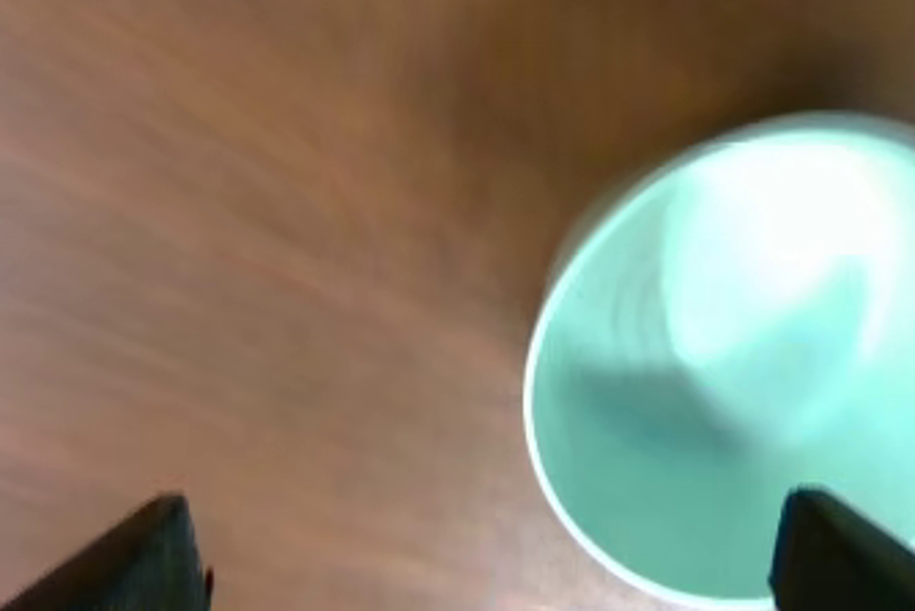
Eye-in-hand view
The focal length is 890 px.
How far would the fingers have to move in a straight line to touch the mint green bowl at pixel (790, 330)? Answer: 15.9 centimetres
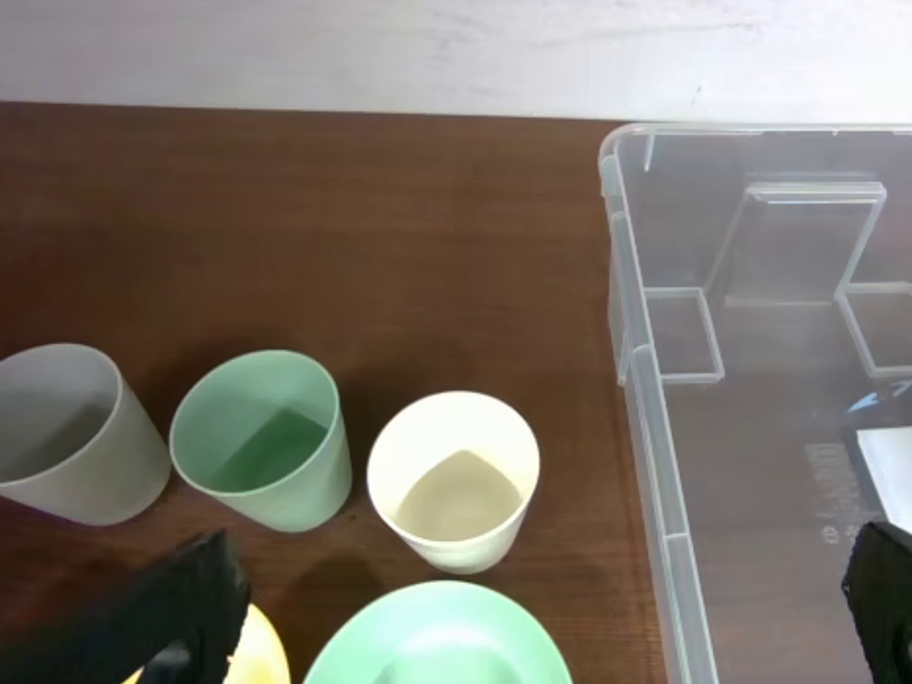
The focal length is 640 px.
How far would the fingers have to move in a straight line to touch the mint green bowl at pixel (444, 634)? Answer: 25.2 centimetres
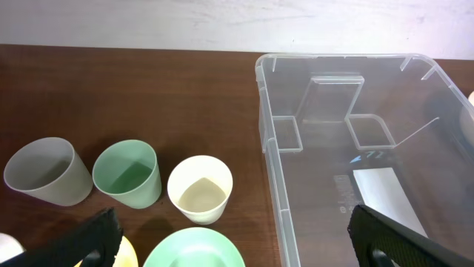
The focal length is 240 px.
How far would the fingers have to move in a straight line to touch the mint green bowl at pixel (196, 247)? Answer: 25.1 centimetres
